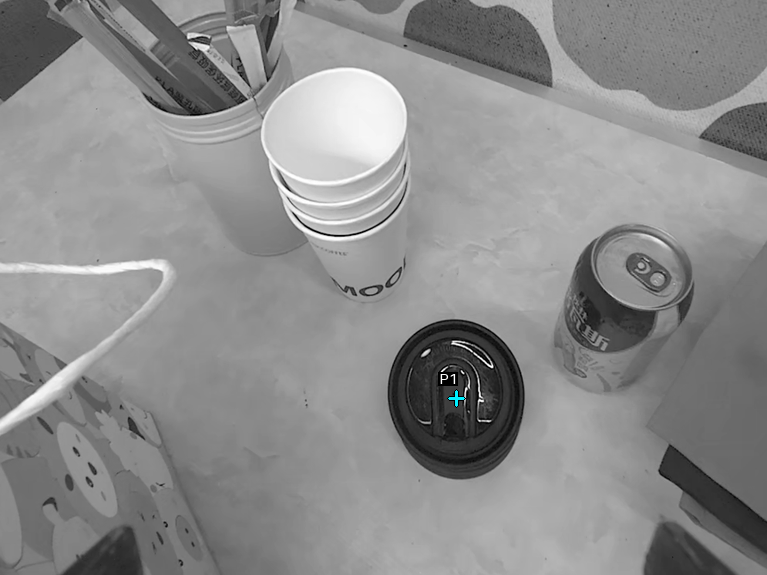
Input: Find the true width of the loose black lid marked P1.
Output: 8.7 centimeters
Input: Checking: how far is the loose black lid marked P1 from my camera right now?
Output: 32.5 centimeters
